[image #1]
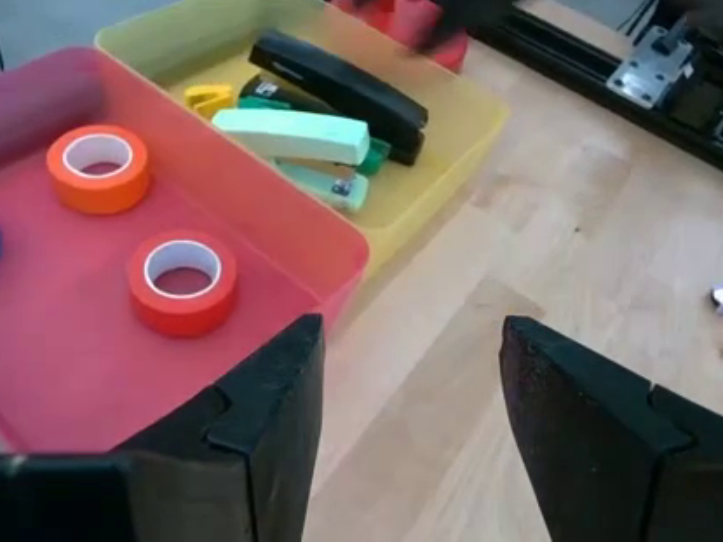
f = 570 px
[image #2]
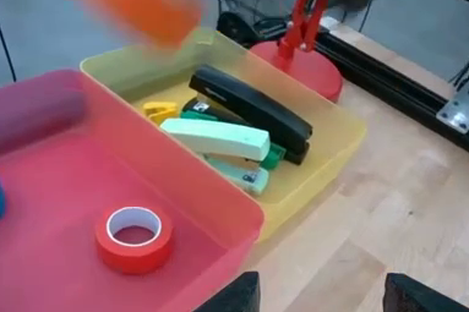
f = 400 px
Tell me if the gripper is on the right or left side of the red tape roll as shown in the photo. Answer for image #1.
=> right
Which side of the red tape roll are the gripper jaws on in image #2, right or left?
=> right
